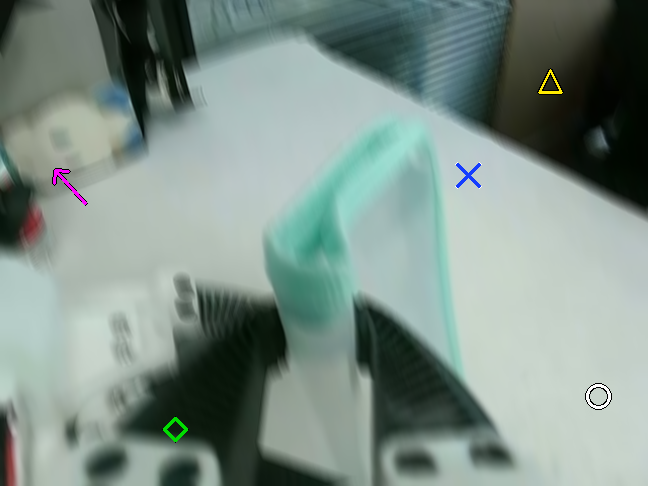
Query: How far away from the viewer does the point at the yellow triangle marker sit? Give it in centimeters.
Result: 109.7cm
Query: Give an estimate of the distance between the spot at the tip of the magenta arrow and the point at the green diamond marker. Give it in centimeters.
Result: 40.8cm
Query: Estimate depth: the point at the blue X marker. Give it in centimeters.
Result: 45.3cm
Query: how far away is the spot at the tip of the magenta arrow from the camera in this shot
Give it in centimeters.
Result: 41.9cm
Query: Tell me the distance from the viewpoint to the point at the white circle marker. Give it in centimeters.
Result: 30.0cm
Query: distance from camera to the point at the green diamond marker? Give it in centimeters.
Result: 8.4cm
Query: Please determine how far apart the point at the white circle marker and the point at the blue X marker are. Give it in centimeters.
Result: 22.7cm
